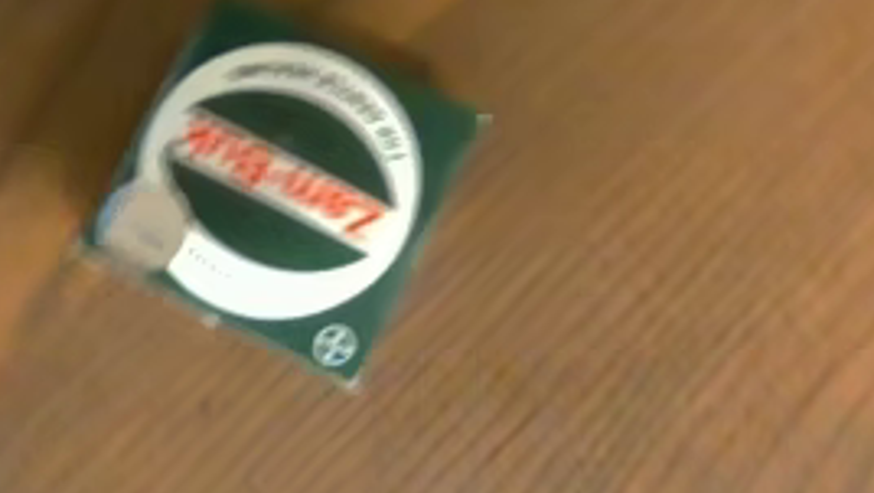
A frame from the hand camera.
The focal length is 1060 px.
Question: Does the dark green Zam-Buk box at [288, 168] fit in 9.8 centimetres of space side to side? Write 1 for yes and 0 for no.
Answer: 1

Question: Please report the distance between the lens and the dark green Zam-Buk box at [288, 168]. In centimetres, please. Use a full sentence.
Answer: The camera is separated from the dark green Zam-Buk box at [288, 168] by 21.2 centimetres.

